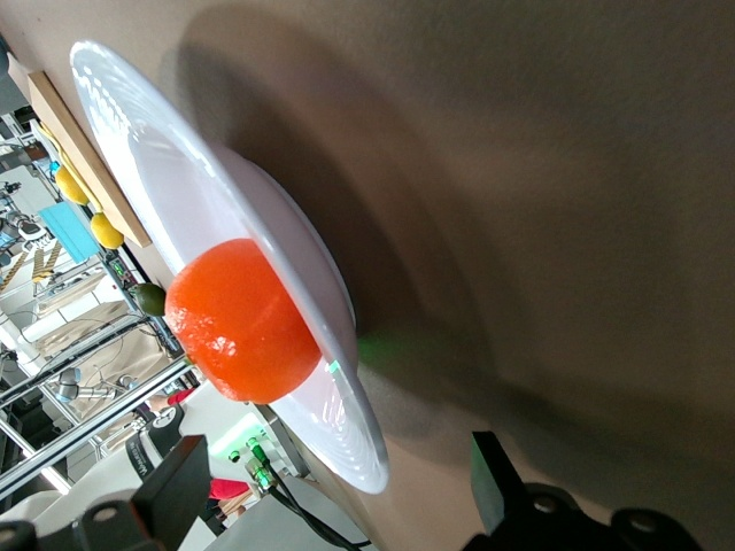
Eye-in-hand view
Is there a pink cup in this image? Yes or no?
No.
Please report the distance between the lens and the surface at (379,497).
383 mm.
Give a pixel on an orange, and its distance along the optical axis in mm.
(242,323), 173 mm
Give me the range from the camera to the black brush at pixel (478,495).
No black brush in view, so I can't say.
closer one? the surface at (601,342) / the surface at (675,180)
The surface at (675,180).
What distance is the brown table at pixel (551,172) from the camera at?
82 mm.
